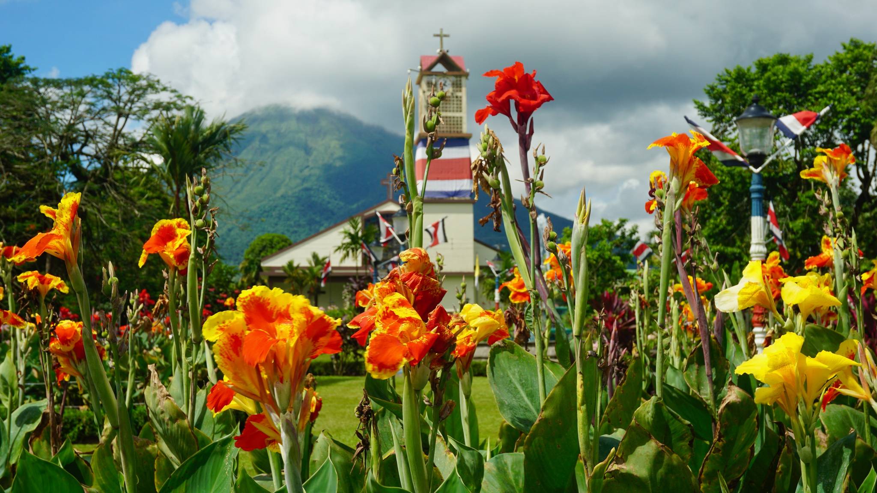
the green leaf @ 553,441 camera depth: 108 cm
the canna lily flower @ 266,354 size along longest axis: 17 cm
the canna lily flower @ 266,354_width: 12 cm
